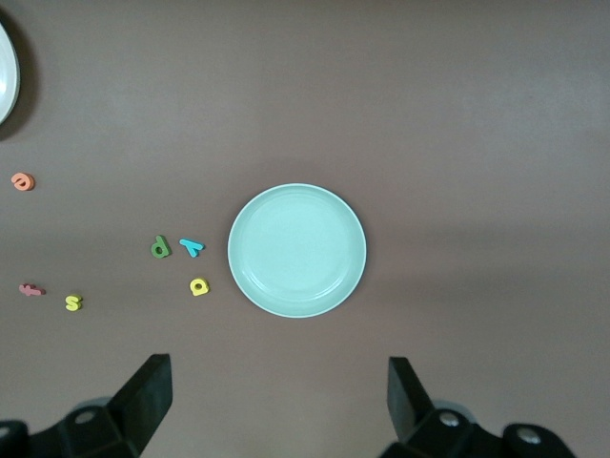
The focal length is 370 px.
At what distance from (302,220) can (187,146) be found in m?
0.197

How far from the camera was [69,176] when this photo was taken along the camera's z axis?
0.541 meters

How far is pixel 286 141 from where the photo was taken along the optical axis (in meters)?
0.523

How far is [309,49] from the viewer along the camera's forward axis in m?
0.498

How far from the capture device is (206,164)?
1.748 feet

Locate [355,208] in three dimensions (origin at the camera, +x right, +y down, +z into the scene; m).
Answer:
(0.071, -0.032, 0.540)

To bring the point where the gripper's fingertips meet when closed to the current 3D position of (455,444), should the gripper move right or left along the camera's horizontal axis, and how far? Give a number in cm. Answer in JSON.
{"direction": "right", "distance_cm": 4.9}

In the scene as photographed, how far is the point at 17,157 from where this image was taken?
21.12 inches

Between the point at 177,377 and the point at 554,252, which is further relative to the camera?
the point at 177,377

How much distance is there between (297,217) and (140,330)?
0.314 metres

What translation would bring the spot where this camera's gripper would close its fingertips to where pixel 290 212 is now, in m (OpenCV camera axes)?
(-0.014, -0.086, 0.374)

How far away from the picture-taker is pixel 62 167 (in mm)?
538

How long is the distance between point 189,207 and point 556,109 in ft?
1.766

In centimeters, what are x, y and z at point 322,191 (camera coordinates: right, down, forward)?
(2.1, -5.4, 51.4)

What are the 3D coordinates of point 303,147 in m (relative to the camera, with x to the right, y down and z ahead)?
(-0.005, -0.118, 0.525)

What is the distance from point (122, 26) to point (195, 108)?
14.4cm

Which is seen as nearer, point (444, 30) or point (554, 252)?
point (444, 30)

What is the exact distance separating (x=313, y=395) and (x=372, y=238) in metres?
0.278

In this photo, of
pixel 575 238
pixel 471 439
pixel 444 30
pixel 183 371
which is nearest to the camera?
pixel 471 439

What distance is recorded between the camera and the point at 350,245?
0.540 m

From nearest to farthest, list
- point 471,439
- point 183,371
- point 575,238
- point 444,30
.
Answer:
point 471,439 → point 444,30 → point 575,238 → point 183,371

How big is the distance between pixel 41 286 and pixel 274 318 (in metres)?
0.372

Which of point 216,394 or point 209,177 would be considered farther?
point 216,394

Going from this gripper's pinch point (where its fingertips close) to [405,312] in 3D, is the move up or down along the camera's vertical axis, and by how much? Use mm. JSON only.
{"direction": "down", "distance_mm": 67}

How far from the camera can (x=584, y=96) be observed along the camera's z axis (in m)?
0.502

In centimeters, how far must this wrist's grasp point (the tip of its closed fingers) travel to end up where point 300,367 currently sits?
45.8

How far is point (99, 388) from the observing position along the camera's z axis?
0.610 metres
